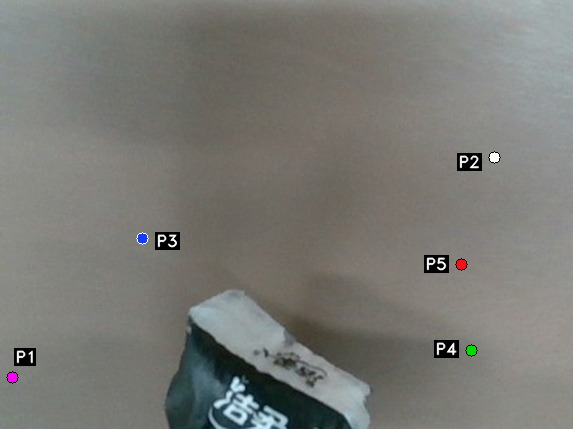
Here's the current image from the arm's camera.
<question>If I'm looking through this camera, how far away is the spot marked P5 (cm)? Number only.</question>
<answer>15.7</answer>
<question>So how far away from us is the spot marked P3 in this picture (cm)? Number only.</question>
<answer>17.4</answer>
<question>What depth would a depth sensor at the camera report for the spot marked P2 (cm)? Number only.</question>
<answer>14.8</answer>
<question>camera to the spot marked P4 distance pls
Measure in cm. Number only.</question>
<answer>16.2</answer>
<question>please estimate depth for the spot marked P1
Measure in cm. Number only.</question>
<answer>19.9</answer>
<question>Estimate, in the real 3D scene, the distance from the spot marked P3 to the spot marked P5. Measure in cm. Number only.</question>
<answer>9.2</answer>
